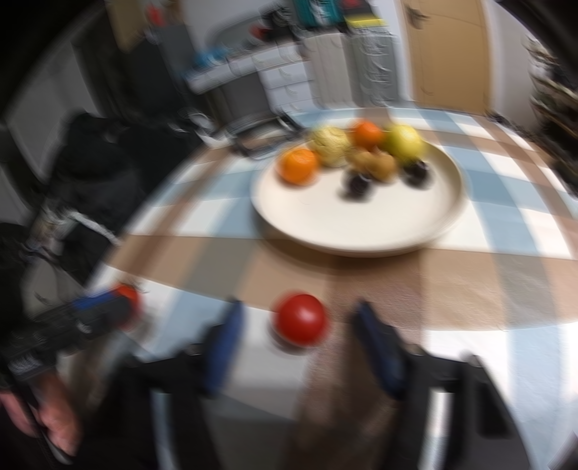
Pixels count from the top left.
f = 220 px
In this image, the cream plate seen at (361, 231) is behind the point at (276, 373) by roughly 0.051 metres.
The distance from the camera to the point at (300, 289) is 0.154 metres.
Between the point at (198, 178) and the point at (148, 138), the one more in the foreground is the point at (198, 178).
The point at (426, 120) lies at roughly 0.309 metres from the camera.
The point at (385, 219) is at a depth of 0.173 metres.
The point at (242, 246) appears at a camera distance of 0.196 metres.
